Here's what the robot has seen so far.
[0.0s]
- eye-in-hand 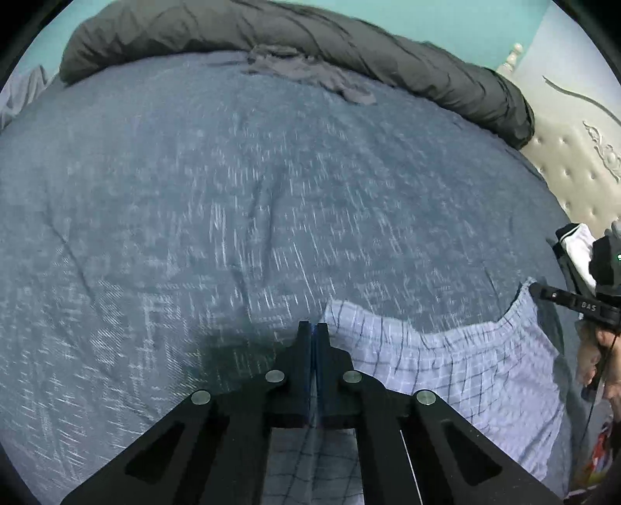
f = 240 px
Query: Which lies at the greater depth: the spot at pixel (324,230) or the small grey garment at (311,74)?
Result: the small grey garment at (311,74)
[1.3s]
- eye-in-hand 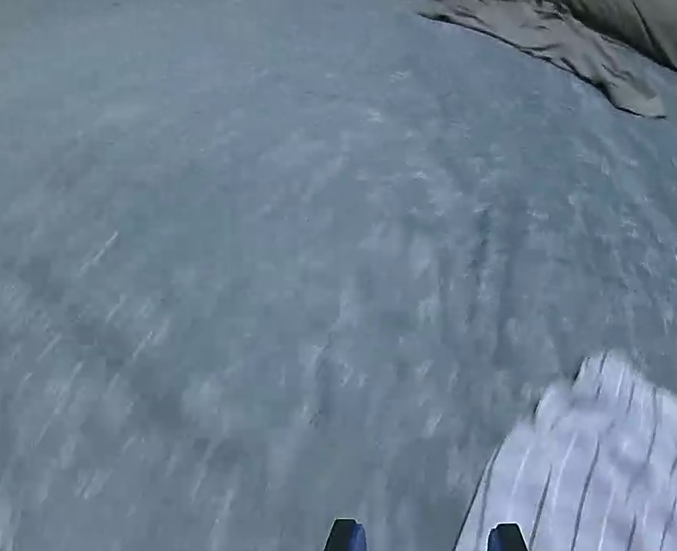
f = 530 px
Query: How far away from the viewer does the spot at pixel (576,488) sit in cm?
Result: 16.8cm
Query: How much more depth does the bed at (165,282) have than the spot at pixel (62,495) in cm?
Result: 6.5cm
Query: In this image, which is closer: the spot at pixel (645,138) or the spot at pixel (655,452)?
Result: the spot at pixel (655,452)
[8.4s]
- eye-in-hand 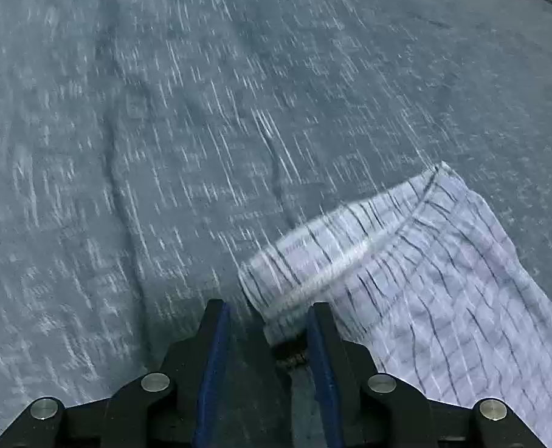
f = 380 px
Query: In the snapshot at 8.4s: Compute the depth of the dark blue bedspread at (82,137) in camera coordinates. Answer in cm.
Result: 17.9cm
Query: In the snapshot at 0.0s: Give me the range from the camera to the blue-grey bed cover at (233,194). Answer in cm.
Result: 16.9cm
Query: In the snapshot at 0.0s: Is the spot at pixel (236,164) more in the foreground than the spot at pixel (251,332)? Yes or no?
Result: no
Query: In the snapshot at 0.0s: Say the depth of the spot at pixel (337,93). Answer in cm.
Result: 36.4cm
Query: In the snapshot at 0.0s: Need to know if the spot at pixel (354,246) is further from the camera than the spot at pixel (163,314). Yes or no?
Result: yes
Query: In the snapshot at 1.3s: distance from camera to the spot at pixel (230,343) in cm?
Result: 18.8cm
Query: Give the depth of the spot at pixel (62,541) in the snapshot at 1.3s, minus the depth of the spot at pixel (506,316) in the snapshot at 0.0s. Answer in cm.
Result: -5.7cm
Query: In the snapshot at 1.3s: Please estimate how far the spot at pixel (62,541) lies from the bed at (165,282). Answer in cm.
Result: 10.4cm
